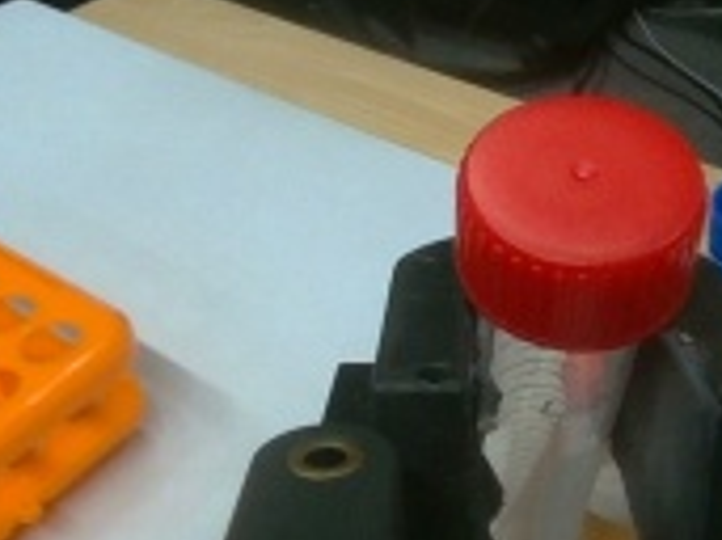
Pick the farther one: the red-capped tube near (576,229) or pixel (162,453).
Pixel (162,453)
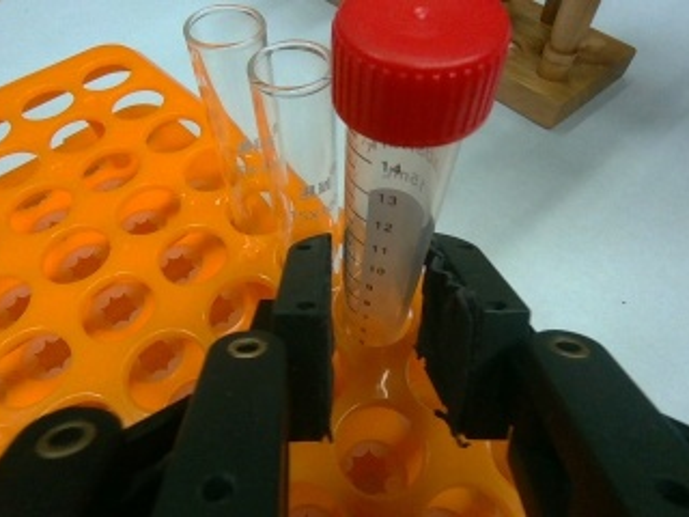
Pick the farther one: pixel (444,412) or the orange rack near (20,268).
The orange rack near (20,268)
